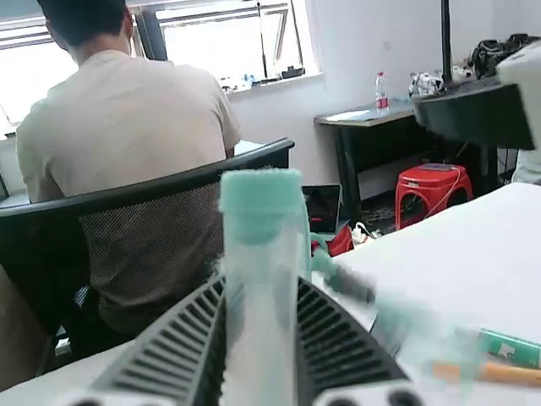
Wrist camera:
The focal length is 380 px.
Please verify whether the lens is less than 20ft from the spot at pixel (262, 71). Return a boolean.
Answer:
true
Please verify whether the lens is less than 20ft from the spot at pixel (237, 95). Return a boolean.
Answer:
true
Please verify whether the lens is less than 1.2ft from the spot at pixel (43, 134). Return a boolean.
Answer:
false
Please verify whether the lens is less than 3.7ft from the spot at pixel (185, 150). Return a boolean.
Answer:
true
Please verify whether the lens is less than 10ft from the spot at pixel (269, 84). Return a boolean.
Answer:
true
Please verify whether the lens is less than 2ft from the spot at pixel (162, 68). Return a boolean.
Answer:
false
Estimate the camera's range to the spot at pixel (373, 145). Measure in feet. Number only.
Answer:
8.4
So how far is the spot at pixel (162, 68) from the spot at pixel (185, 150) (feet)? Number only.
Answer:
0.6
